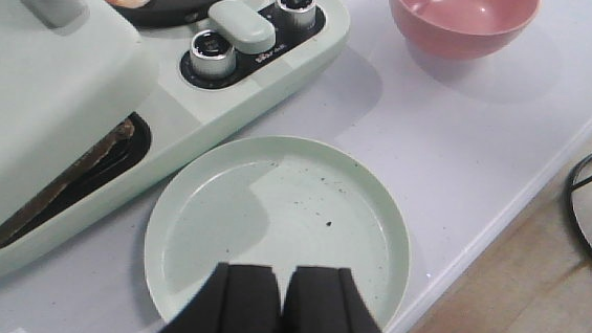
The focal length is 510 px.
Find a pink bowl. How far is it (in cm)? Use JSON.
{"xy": [459, 7], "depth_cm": 51.3}
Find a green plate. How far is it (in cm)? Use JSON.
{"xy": [285, 203], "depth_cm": 39.3}
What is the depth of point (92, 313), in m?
0.344
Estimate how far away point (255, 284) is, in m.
0.106
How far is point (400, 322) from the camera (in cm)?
35.0
